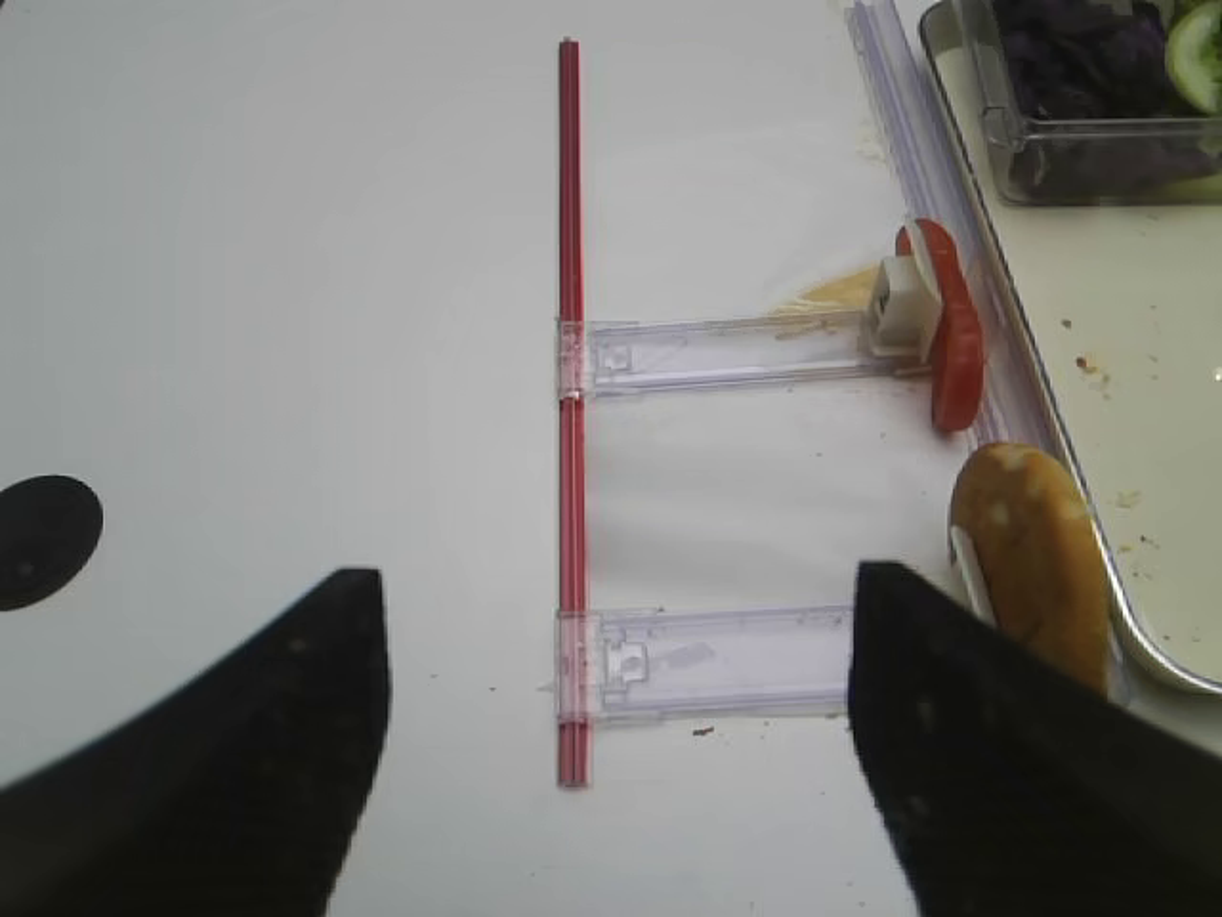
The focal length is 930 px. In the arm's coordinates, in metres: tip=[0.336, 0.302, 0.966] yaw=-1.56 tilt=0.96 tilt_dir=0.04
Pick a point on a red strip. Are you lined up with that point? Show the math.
Red strip: at (568, 409)
Where the gripper would land, going straight down: (637, 875)
Offset right in the picture ~ -0.026 m
Offset up in the picture ~ 0.177 m
Picture right, in the arm's axes = (cos(yaw), sin(yaw)) = (cos(-1.56), sin(-1.56)) = (0.011, -1.000)
Picture up, in the arm's axes = (-sin(yaw), cos(yaw)) = (1.000, 0.011)
Move = offset right * picture right + offset up * picture up = -0.026 * (0.011, -1.000) + 0.177 * (1.000, 0.011) = (0.177, 0.028) m
Target = tip + move = (0.336, 0.302) + (0.177, 0.028) = (0.513, 0.330) m
Length of the move = sqrt(0.177**2 + 0.028**2) = 0.179 m
Lined up (within 0.02 m)? 0.179 >= 0.02, so no
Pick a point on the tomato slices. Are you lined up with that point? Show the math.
Tomato slices: at (949, 344)
Where the gripper would land, going straight down: (637, 875)
Offset right in the picture ~ 0.123 m
Offset up in the picture ~ 0.176 m
Picture right, in the arm's axes = (cos(yaw), sin(yaw)) = (cos(-1.56), sin(-1.56)) = (0.011, -1.000)
Picture up, in the arm's axes = (-sin(yaw), cos(yaw)) = (1.000, 0.011)
Move = offset right * picture right + offset up * picture up = 0.123 * (0.011, -1.000) + 0.176 * (1.000, 0.011) = (0.177, -0.121) m
Target = tip + move = (0.336, 0.302) + (0.177, -0.121) = (0.513, 0.181) m
Length of the move = sqrt(0.177**2 + (-0.121)**2) = 0.214 m
Lined up (within 0.02 m)? 0.214 >= 0.02, so no
